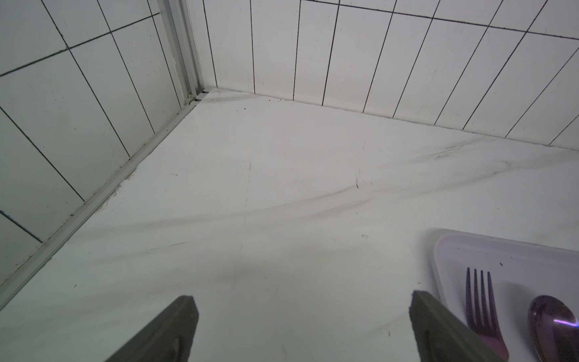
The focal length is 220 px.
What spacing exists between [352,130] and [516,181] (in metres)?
0.23

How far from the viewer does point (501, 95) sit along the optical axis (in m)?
0.36

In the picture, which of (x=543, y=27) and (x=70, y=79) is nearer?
(x=70, y=79)

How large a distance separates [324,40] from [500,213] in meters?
0.33

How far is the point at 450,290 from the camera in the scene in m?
0.19

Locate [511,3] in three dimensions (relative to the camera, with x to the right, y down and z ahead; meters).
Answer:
(0.296, -0.221, 0.291)

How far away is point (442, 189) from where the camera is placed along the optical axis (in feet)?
0.91

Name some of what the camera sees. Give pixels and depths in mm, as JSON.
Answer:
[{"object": "lilac tray", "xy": [514, 252], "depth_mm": 225}, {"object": "purple fork", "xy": [481, 313], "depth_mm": 183}]

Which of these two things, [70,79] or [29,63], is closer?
[29,63]

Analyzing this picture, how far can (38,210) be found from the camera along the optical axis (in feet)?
0.76

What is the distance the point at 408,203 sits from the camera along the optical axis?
25.7cm

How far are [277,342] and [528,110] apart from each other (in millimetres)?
501

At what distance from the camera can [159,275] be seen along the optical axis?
185 millimetres

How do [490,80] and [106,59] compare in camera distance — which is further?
[490,80]

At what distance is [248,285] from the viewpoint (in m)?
0.19

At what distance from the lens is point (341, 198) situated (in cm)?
25.3

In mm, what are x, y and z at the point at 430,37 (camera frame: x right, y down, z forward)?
(211, -202, 329)

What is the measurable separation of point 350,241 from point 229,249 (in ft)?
0.38
